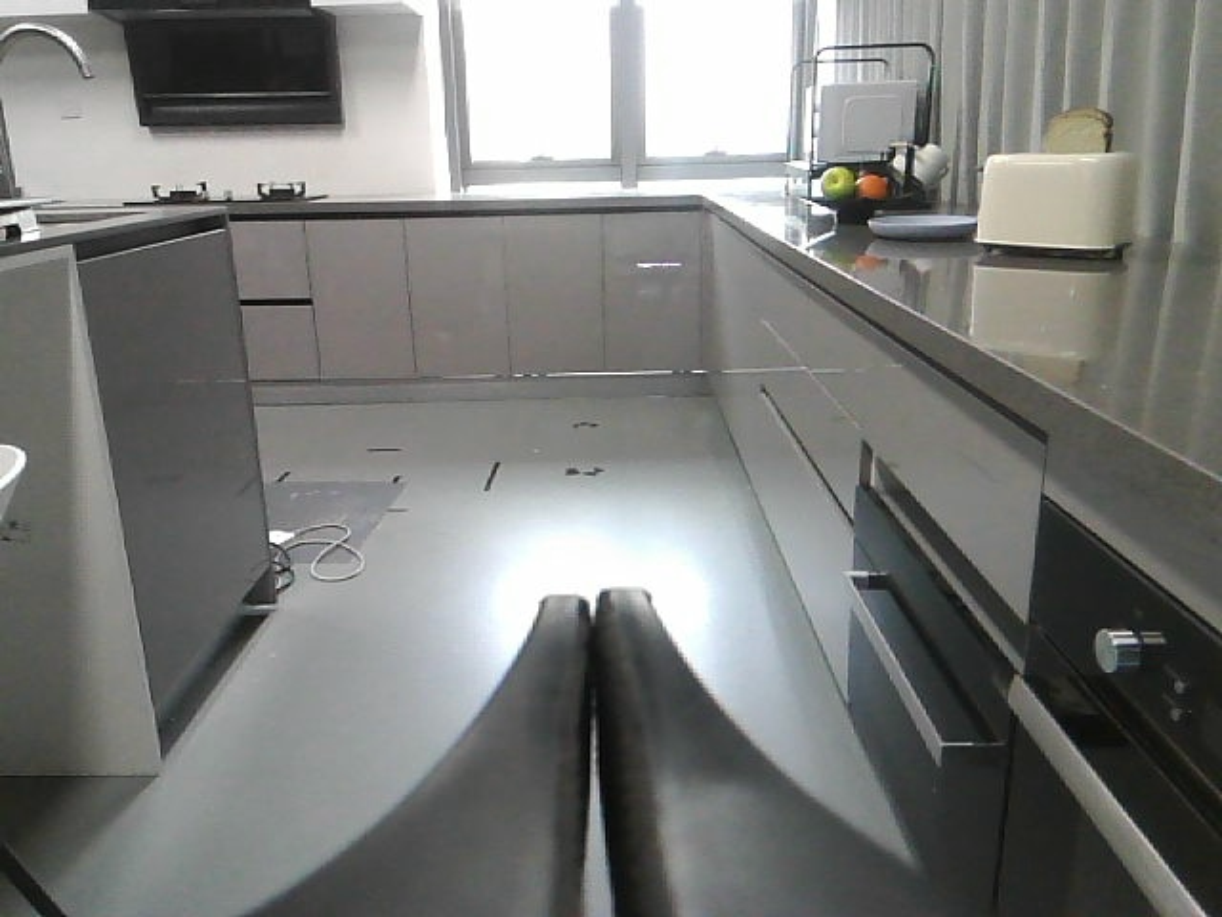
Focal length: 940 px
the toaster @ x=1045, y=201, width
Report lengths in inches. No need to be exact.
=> 6 in
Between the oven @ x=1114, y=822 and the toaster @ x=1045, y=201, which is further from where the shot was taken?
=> the toaster
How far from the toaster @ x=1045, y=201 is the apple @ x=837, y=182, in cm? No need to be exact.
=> 77 cm
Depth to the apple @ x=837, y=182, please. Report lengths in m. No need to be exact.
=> 2.22 m
